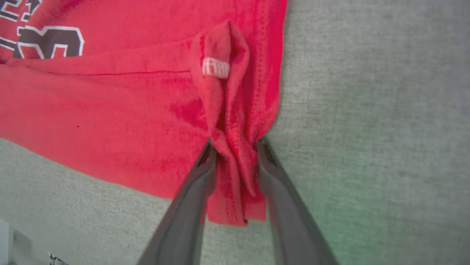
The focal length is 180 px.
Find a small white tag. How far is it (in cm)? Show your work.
Pixel: (216, 69)
Edge pixels: (202, 65), (229, 70)
Apparent size = sqrt((229 - 202)^2 + (70 - 65)^2) = 27 px
True size ≈ 1.3 cm
Depth = focal length * true size / apparent size = 180 * 1.3 / 27 = 8.7 cm
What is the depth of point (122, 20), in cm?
11.2
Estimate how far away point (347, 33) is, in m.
0.080
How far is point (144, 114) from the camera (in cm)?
10.9
